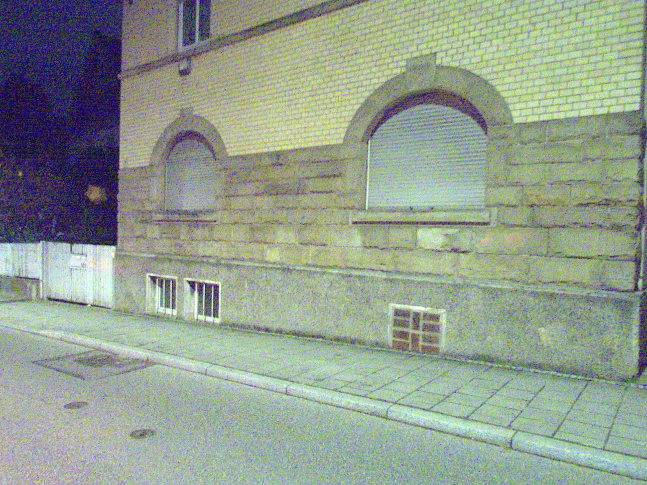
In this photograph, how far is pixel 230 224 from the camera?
8558 millimetres

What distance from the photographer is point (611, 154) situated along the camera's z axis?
18.0 feet

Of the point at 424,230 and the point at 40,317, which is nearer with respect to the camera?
the point at 424,230

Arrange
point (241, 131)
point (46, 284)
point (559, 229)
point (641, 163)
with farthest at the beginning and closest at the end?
point (46, 284)
point (241, 131)
point (559, 229)
point (641, 163)

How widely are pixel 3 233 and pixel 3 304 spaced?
155 inches

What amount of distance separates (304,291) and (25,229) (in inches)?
466

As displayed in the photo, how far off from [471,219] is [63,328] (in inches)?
275

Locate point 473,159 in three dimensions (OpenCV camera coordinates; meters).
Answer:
(1.83, -1.00, 6.46)

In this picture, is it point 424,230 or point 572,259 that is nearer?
point 572,259

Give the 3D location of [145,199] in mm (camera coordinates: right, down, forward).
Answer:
(-3630, -853, 9885)

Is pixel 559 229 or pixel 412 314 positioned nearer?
pixel 559 229

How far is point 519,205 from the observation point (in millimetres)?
5988

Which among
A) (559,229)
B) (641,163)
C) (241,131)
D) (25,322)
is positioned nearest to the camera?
(641,163)

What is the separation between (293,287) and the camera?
767 cm

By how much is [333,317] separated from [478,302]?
2.03m

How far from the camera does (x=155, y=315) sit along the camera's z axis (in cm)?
972

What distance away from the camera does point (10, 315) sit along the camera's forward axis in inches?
399

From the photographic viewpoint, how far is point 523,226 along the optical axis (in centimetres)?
596

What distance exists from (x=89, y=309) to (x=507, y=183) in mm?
9061

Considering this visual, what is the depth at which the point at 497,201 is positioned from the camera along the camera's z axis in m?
6.08

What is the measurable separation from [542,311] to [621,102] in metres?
2.20

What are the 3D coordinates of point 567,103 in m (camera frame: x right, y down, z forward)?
(2.57, -1.45, 5.70)

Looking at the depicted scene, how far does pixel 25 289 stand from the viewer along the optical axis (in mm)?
12784
